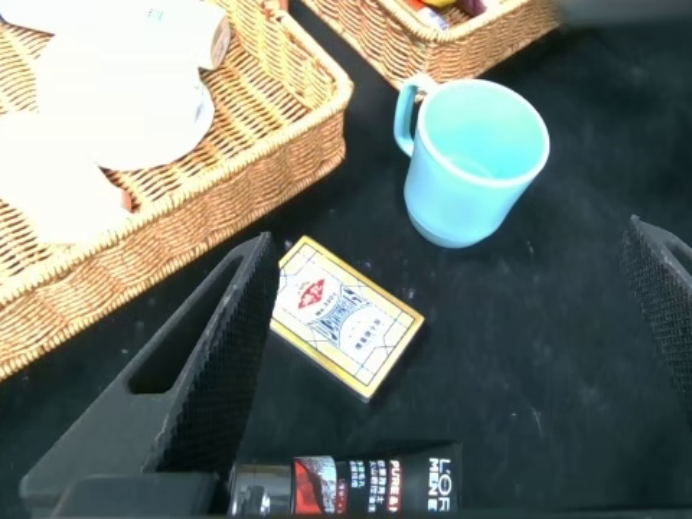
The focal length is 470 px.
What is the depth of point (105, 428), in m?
0.068
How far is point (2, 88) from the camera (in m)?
0.333
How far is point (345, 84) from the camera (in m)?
0.305
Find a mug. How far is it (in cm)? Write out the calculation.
Position in the image: (473, 159)
Opposite edges: (471, 80), (471, 245)
Size in pixels = 245 − 80 = 165 px
True size ≈ 10.9 cm
Depth = focal length × true size ÷ size in pixels = 470 × 10.9 ÷ 165 = 31.0 cm
